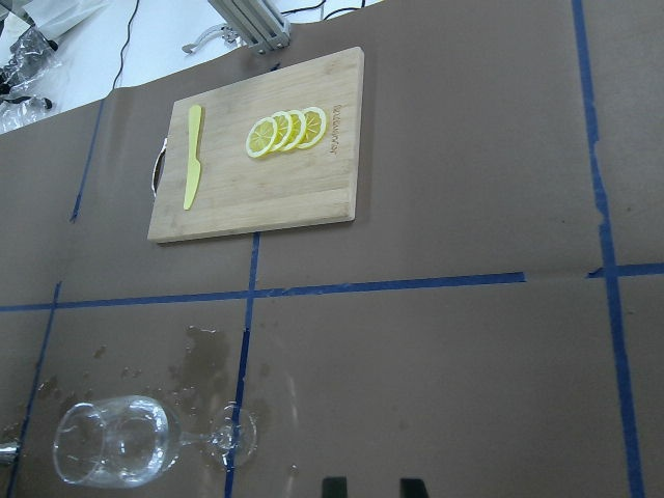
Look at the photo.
Input: The spot at (559, 166) vs the spot at (361, 46), which is nearer the lens?
A) the spot at (559, 166) B) the spot at (361, 46)
Output: A)
Input: camera distance: the spot at (460, 26) less than the spot at (589, 396)?
A) Yes B) No
Output: B)
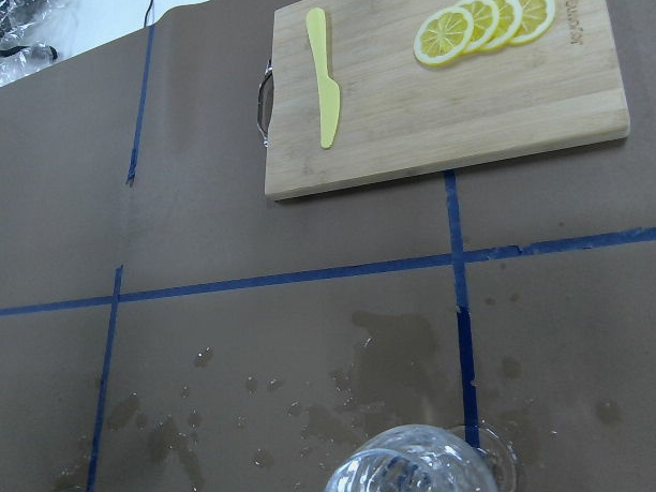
Input: The spot at (568, 221) vs the spot at (188, 457), which is nearer the lens?
A) the spot at (188, 457) B) the spot at (568, 221)
Output: B)
Input: camera distance: the spot at (228, 423) less than the spot at (224, 200)?
A) No B) Yes
Output: B)
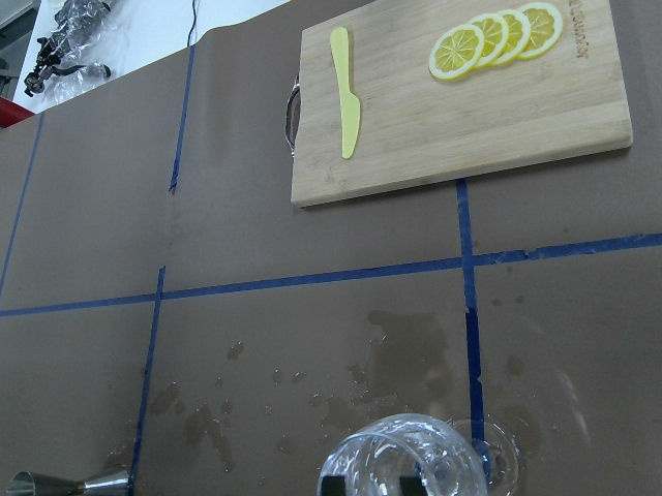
Input: The spot at (562, 173) vs the spot at (104, 229), which is nearer the lens?
A) the spot at (562, 173) B) the spot at (104, 229)
Output: A)
Input: camera distance: the spot at (181, 130) less than the spot at (472, 197)?
A) Yes B) No
Output: B)
